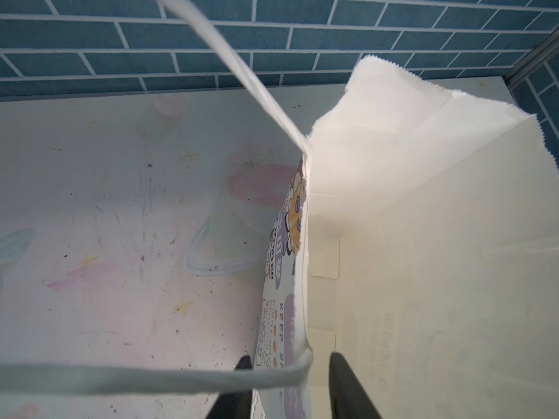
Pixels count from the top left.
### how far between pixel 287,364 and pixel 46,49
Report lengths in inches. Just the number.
19.6

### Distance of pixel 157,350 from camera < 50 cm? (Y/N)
Y

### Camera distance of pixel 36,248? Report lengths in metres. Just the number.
0.317

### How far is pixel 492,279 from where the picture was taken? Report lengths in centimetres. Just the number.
14.6

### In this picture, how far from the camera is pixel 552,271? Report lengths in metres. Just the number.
0.119

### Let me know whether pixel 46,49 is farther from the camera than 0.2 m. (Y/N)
Y

